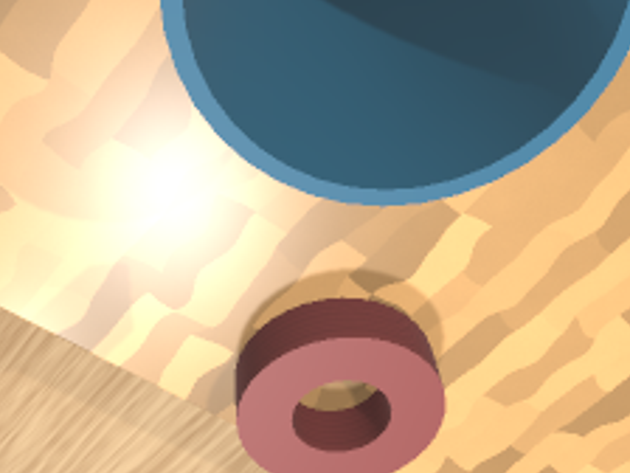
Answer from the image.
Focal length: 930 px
### Estimate how far from the lens the spot at pixel <237, 277> is. Answer in a sentence.
Seen from the camera, the spot at pixel <237, 277> lies at a depth of 0.282 m.

### how far is the spot at pixel <209, 432> from the spot at pixel <237, 277> in real life
Answer in a sentence.
distance from the spot at pixel <237, 277> to the spot at pixel <209, 432> is roughly 0.917 m

### farther from camera: the spot at pixel <313, 280> than the spot at pixel <97, 387>? Answer yes or no.
No.

### Depth of the spot at pixel <209, 432> from the viewer? Answer in a sentence.
Looking through the camera, the spot at pixel <209, 432> is about 1.162 m away.

### how far is it the spot at pixel <97, 387> to the spot at pixel <313, 280>
Answer in a sentence.
The distance separating the spot at pixel <97, 387> and the spot at pixel <313, 280> is roughly 0.871 m.

